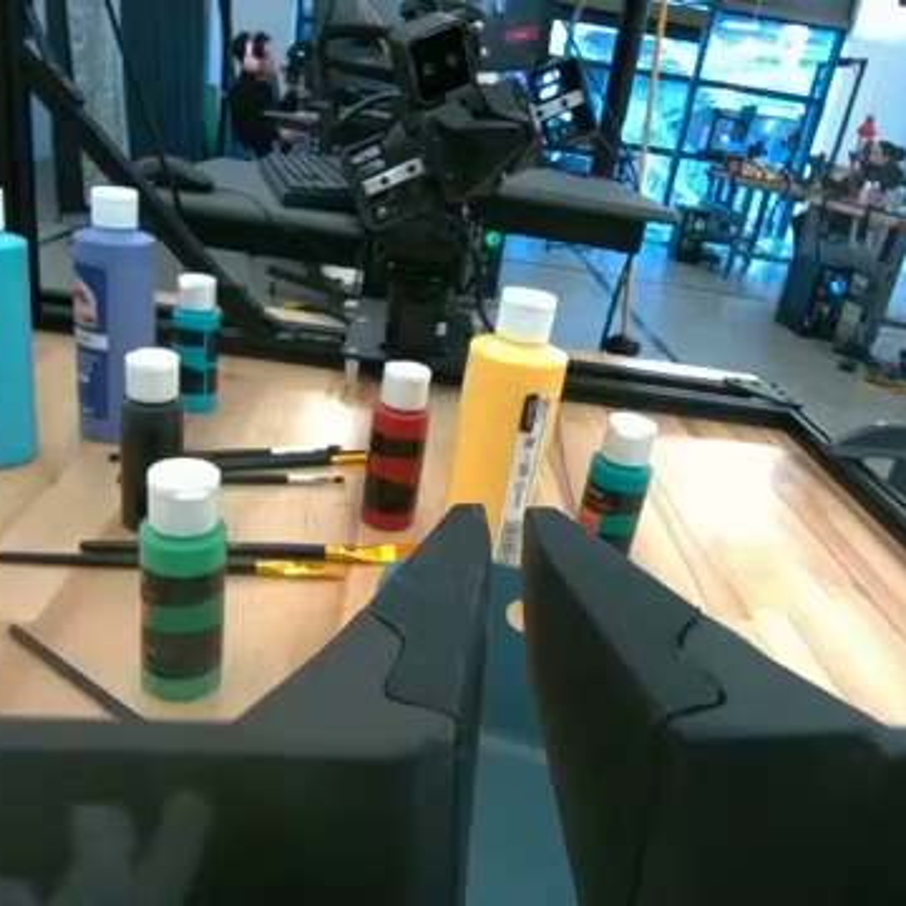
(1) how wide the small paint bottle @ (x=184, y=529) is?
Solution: Roughly 3.1 centimeters.
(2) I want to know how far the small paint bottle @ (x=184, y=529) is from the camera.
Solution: Roughly 30.8 centimeters.
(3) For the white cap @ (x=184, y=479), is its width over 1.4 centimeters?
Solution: Yep
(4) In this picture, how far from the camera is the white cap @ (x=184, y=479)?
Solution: 30.9 centimeters.
